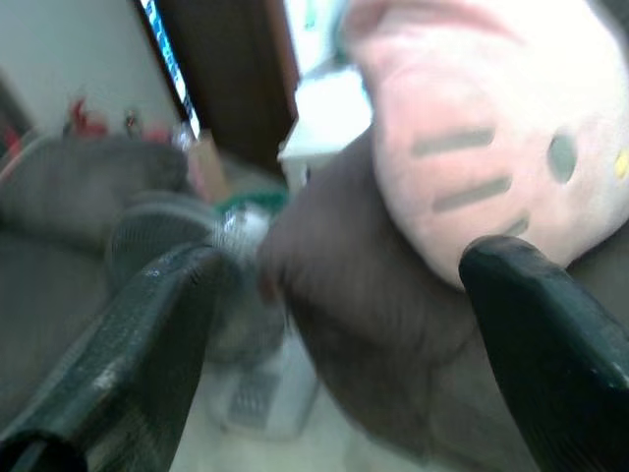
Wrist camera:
Depth of the point at x=277, y=415 from the viewer? -> 33.2 inches
Depth of the point at x=518, y=216 from the viewer? -> 14.0 inches
Depth of the point at x=412, y=325 from the viewer? -> 16.4 inches
